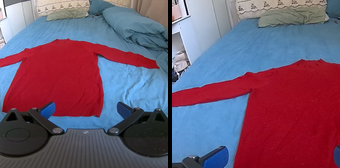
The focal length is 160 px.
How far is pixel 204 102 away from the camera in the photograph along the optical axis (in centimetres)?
58.5

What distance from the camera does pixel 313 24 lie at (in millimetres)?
1320

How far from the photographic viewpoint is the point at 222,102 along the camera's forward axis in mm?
557

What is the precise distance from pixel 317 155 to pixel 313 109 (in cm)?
15.5

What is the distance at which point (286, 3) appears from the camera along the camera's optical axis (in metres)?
1.664

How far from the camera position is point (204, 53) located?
3.578 ft

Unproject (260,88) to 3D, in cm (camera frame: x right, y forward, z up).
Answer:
(1.4, 56.7, -1.6)

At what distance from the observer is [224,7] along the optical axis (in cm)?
187.3

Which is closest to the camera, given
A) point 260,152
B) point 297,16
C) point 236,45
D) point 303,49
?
point 260,152

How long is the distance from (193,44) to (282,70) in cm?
93.2

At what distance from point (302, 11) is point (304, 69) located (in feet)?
3.344

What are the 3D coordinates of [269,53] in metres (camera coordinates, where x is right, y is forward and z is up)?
(0.071, 0.878, 0.167)

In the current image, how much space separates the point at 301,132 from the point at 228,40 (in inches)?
41.23

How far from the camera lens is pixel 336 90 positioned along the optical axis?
1.541 feet

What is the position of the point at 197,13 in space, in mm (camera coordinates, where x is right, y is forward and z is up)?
(-541, 1319, 646)

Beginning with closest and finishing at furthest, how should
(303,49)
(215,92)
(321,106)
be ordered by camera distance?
1. (321,106)
2. (215,92)
3. (303,49)

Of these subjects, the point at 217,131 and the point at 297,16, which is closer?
the point at 217,131

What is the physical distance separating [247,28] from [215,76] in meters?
0.879

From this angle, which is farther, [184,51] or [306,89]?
[184,51]

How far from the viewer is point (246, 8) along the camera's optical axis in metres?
1.797

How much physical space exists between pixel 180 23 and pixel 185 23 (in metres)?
0.070

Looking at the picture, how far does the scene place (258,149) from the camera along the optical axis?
34.5cm

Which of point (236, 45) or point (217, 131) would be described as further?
point (236, 45)
